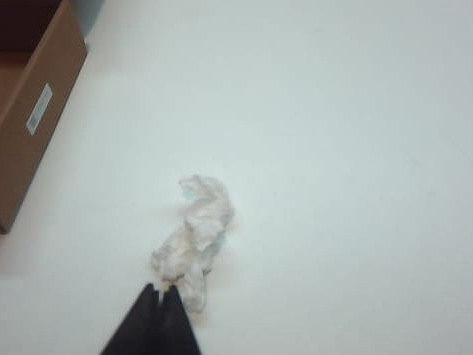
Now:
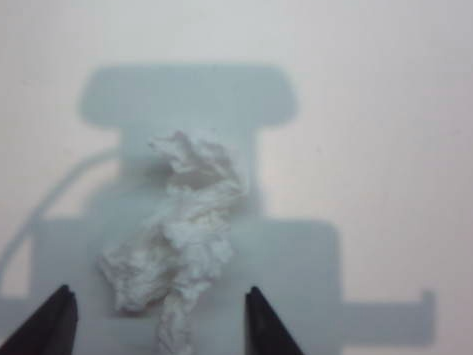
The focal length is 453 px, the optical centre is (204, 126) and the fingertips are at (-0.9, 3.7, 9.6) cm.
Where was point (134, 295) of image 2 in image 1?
[170, 265]
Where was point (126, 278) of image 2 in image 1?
[166, 256]
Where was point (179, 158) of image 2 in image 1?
[194, 189]
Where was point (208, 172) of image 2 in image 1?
[210, 196]
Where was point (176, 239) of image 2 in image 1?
[193, 223]
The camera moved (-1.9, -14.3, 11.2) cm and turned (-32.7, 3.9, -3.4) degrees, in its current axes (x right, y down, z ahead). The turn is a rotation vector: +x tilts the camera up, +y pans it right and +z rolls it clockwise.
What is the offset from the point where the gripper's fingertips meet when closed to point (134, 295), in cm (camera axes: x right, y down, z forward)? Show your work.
Match in image 1: (170, 265)
Lens distortion: small
Without the rotation = (170, 265) rotated by (32.7, -3.9, 3.4) degrees = (138, -4)
Disparity in y = -4 − 295 = -299 px
Pixels from centre = -4 − 126 = -130 px
Depth = (focal length × move down − pixels from centre × move ahead) / disparity = (453 × (-14.3) − (-130) × 11.2) / (-299) = (-6477.9 − (-1456)) / (-299) = -5021.9 / (-299) = 16.8 cm
Right of the camera = (x − centre x) × depth / focal length = (134 − 204) × 16.8 / 453 = -2.6 cm
Down from the camera = (y − centre y) × depth / focal length = (295 − 126) × 16.8 / 453 = 6.3 cm
Offset = (right, down, depth) − fingertips = (-2.6, 6.3, 16.8) − (-0.9, 3.7, 9.6) = (-1.7, 2.6, 7.2) cm
If I closed now, would that point be between the fingertips? no
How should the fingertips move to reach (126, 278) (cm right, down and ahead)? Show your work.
Match in image 1: (166, 256)
Lens distortion: small
Without the rotation = (166, 256) rotated by (32.7, -3.9, 3.4) degrees = (134, -13)
Disparity in y = -13 − 278 = -291 px
Pixels from centre = -13 − 126 = -139 px
Depth = (focal length × move down − pixels from centre × move ahead) / disparity = (453 × (-14.3) − (-139) × 11.2) / (-291) = (-6477.9 − (-1556.8)) / (-291) = -4921.1 / (-291) = 16.9 cm
Right of the camera = (x − centre x) × depth / focal length = (126 − 204) × 16.9 / 453 = -2.9 cm
Down from the camera = (y − centre y) × depth / focal length = (278 − 126) × 16.9 / 453 = 5.7 cm
Offset = (right, down, depth) − fingertips = (-2.9, 5.7, 16.9) − (-0.9, 3.7, 9.6) = (-2.0, 2.0, 7.3) cm
If I closed now, would that point be between the fingertips? no
